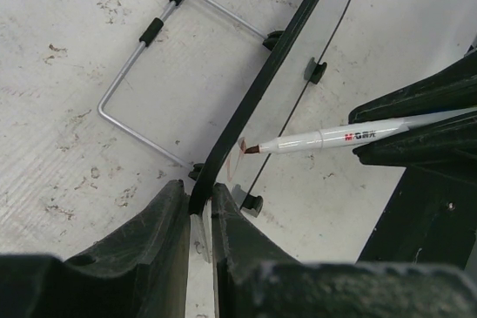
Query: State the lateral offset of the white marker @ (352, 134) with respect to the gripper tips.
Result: Right: 0.070 metres.
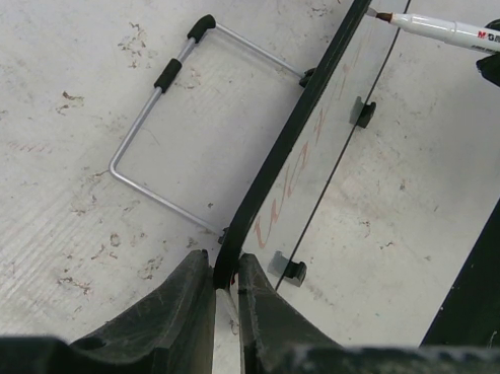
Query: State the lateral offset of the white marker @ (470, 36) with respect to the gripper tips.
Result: Right: 0.109 metres.
